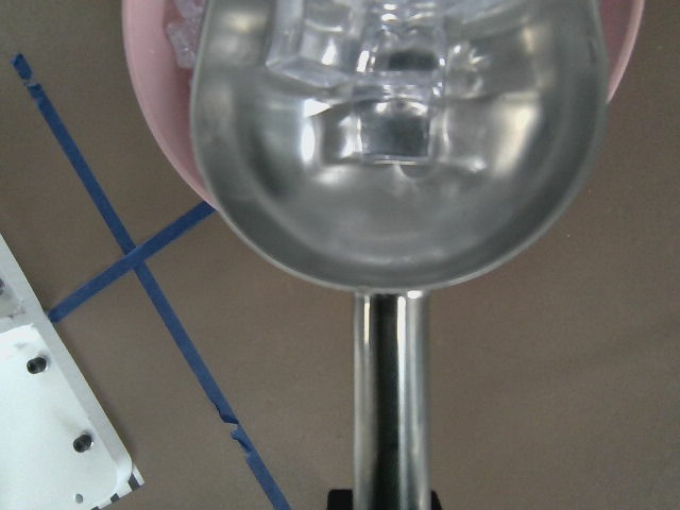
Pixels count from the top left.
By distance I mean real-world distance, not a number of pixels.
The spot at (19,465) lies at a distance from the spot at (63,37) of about 29.0 centimetres.
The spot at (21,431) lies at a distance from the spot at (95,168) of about 18.7 centimetres.
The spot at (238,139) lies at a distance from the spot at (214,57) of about 2.2 centimetres.
